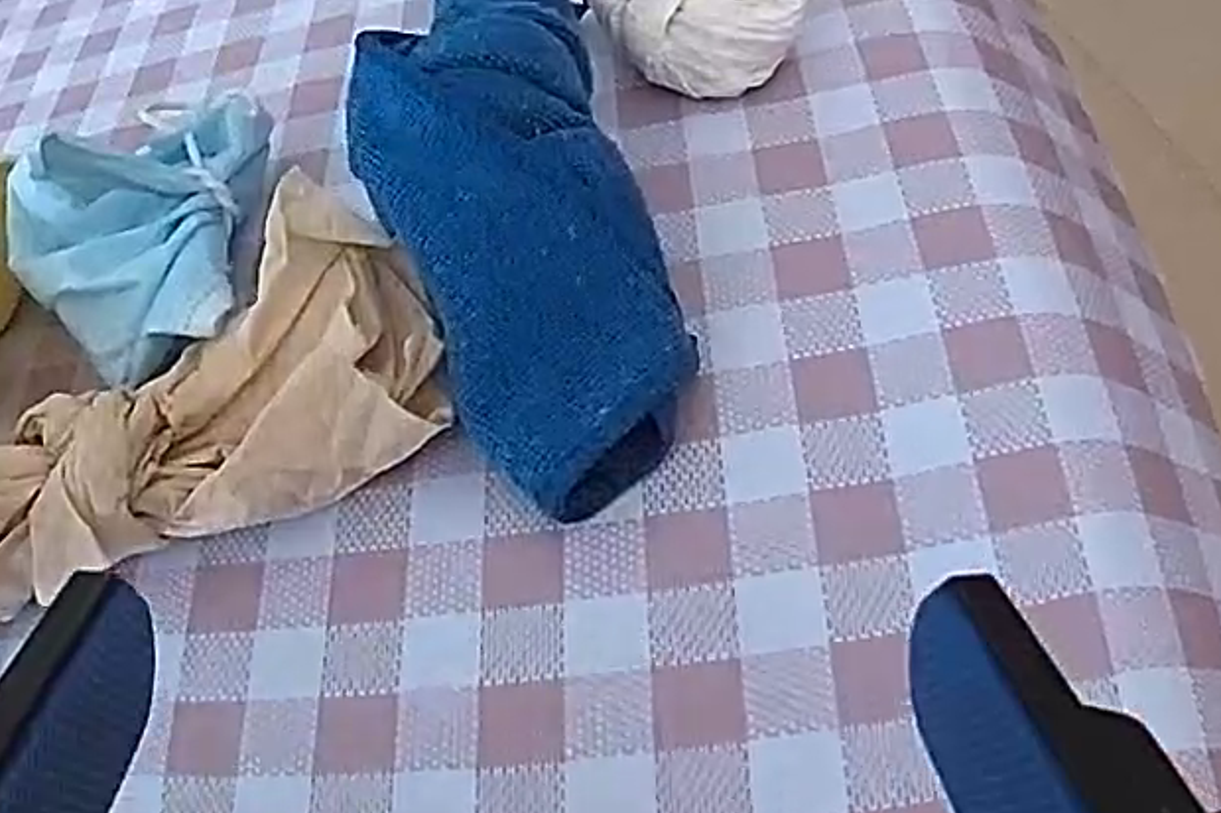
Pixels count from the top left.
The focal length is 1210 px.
Before I do anything, I need to know how wide the twisted blue towel seen at [487, 166] is. Answer in centimetres.
Answer: about 4.3 cm
What's the span of the twisted blue towel seen at [487, 166] along its longest direction (centimetres)?
Answer: about 10.3 cm
Distance of the twisted blue towel seen at [487, 166] relative to the light blue face mask seen at [115, 229] (centimetres)?
Answer: about 8.9 cm
